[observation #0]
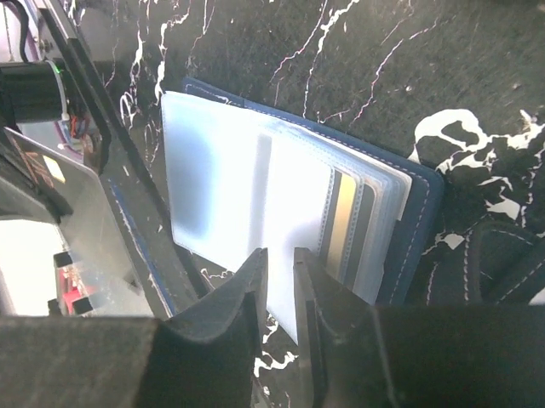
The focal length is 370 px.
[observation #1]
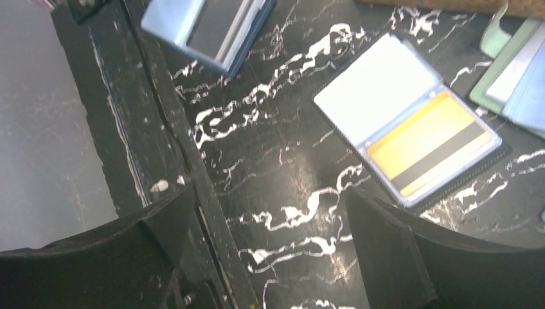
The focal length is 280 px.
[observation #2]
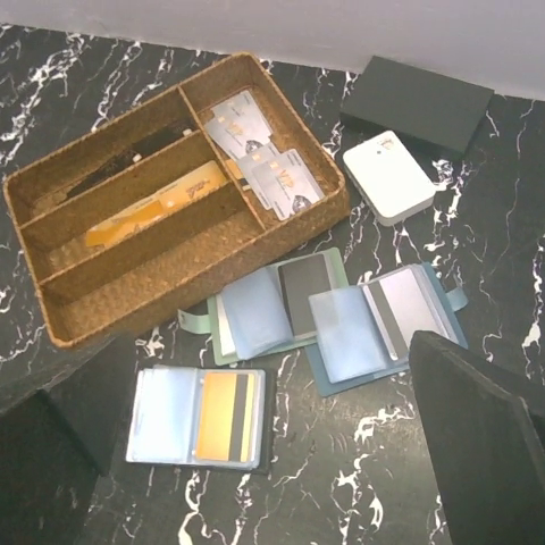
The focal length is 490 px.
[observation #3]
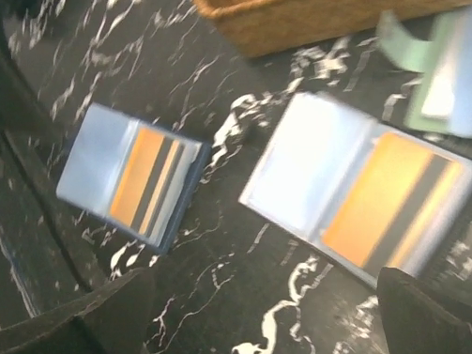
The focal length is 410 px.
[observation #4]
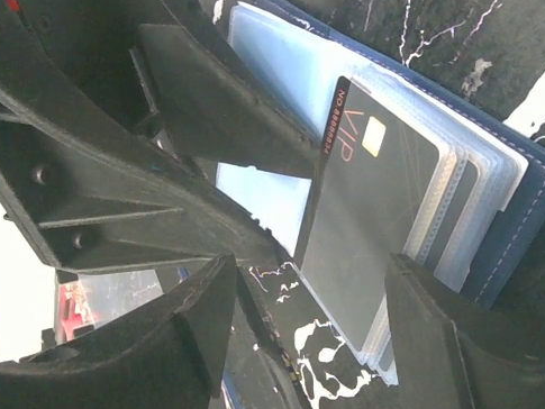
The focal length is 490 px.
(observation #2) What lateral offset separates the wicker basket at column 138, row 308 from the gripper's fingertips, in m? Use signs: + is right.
-0.138
